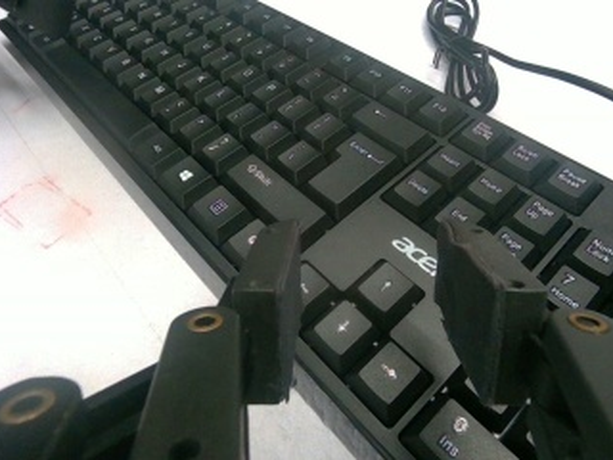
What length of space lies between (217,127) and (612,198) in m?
0.16

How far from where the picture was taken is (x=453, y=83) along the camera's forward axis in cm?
21.5

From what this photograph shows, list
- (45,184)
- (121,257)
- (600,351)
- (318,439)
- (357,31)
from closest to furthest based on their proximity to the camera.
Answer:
1. (600,351)
2. (318,439)
3. (121,257)
4. (45,184)
5. (357,31)

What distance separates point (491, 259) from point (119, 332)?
13.2 cm

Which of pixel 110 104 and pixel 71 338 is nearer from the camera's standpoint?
pixel 71 338

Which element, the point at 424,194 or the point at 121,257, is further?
the point at 121,257

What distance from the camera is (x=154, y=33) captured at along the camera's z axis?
9.81 inches

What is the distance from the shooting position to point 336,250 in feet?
0.48

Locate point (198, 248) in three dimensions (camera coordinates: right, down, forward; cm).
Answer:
(-4.0, 0.7, 15.7)

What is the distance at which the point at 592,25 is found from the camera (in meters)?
0.24

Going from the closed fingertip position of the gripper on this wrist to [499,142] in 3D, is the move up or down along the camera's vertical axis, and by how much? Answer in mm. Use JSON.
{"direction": "up", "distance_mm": 41}

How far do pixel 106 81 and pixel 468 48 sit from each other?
191 mm

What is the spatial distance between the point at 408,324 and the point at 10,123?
243mm

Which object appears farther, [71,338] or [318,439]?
[71,338]

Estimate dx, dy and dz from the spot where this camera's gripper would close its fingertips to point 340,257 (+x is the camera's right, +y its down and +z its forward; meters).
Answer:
(-0.004, 0.003, 0.032)

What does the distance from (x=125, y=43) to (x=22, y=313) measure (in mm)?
161

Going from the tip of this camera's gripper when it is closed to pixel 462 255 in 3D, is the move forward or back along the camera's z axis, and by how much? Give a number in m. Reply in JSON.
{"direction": "back", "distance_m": 0.029}

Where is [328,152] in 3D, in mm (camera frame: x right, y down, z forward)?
(9, -32, 171)

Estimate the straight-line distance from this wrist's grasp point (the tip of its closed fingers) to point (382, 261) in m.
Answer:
0.03

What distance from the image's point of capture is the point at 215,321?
0.232 feet

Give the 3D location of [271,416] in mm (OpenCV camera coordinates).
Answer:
(-11, 58, 131)

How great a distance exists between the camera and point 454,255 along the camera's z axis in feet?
0.28

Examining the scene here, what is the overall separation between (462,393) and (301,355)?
0.05 meters

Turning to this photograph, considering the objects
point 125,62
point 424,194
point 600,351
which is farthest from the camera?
point 125,62

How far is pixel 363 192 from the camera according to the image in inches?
6.15

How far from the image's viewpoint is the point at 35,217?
195 mm

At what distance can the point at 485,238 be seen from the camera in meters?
0.09
